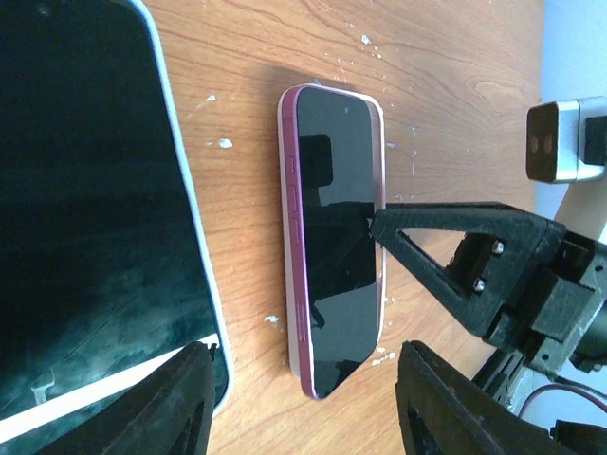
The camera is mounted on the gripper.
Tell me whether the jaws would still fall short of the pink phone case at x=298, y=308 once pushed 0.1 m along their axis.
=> no
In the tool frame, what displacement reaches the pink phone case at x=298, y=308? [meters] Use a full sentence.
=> The gripper should go 0.003 m to the left, 0.037 m down and 0.073 m forward.
